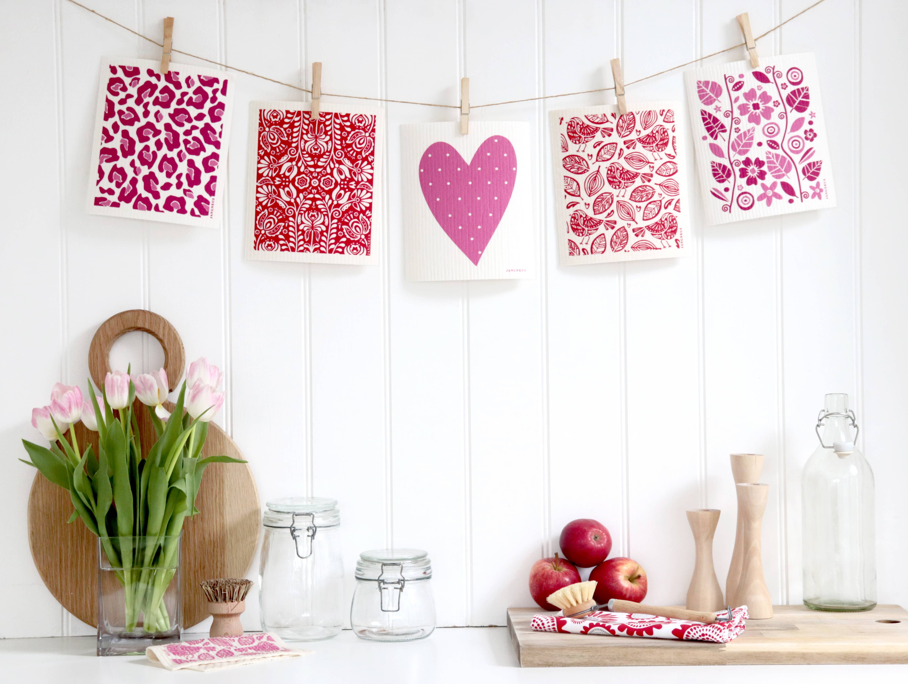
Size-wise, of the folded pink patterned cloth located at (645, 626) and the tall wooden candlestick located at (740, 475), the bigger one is the folded pink patterned cloth.
